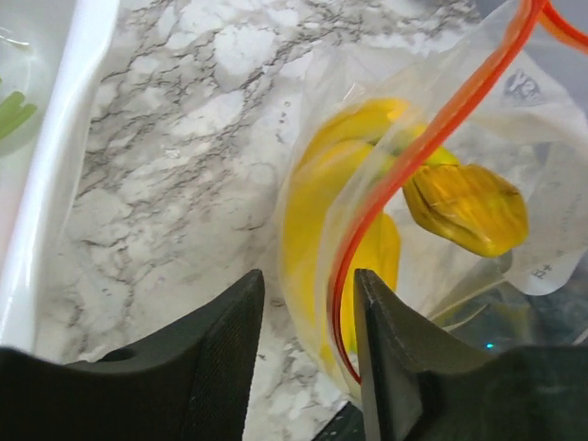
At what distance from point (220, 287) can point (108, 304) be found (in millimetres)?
82

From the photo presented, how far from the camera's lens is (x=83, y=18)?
0.18 m

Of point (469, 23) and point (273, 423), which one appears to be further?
point (469, 23)

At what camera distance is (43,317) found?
28.1 centimetres

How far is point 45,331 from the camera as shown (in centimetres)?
28.1

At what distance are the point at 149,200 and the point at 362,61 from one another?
0.892 feet

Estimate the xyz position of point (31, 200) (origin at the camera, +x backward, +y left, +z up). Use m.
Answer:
(-0.160, 0.097, 0.008)

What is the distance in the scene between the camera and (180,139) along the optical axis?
33.9cm

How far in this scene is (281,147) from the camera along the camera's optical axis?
0.38 m

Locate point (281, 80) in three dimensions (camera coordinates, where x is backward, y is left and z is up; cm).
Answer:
(-39.2, 1.1, 13.2)

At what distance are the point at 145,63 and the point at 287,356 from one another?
0.27 meters

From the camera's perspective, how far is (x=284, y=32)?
1.312ft

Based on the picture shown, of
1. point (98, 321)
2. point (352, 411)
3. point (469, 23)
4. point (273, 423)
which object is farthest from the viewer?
point (469, 23)

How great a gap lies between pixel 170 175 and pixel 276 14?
0.19m

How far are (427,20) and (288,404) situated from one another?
47.5cm

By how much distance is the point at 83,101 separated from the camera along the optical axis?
0.574 feet

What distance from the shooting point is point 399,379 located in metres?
0.06

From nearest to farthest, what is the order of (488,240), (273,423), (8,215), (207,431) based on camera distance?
(207,431) → (488,240) → (8,215) → (273,423)

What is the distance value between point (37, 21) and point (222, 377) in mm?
317

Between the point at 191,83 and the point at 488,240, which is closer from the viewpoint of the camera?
the point at 488,240

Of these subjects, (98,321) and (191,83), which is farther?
(191,83)

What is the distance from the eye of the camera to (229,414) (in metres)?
0.09

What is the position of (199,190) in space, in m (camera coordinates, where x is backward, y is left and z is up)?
(-0.342, 0.076, 0.024)
